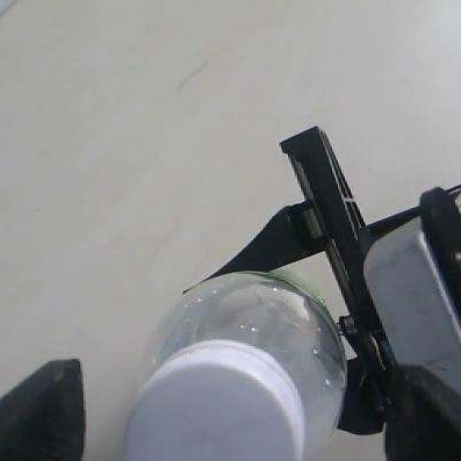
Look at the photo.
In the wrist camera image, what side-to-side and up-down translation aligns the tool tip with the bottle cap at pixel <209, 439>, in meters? The end effector points straight at the bottle cap at pixel <209, 439> after shifting 0.007 m left and 0.007 m down.
